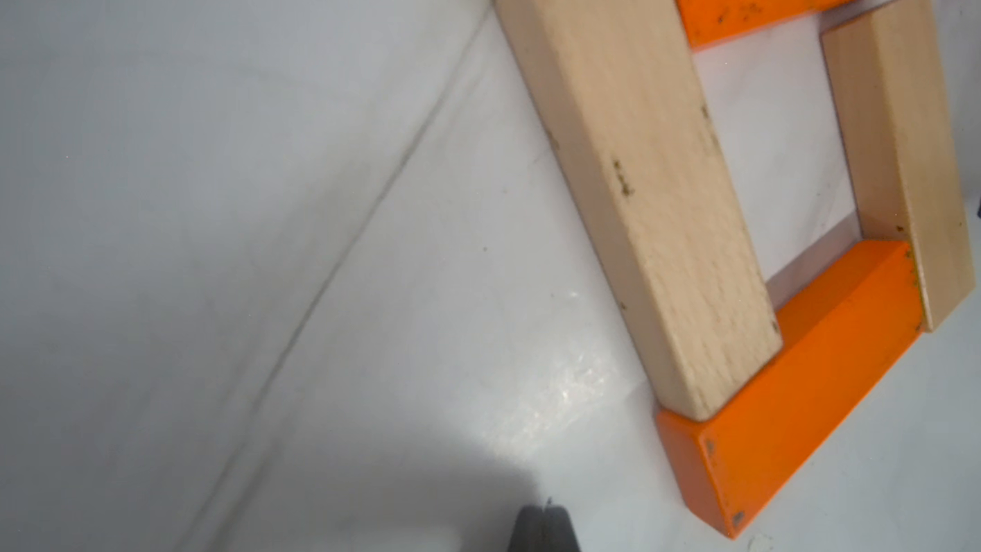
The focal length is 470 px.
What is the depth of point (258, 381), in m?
0.07
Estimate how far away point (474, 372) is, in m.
0.09
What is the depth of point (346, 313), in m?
0.08
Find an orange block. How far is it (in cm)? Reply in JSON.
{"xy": [851, 322], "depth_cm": 12.1}
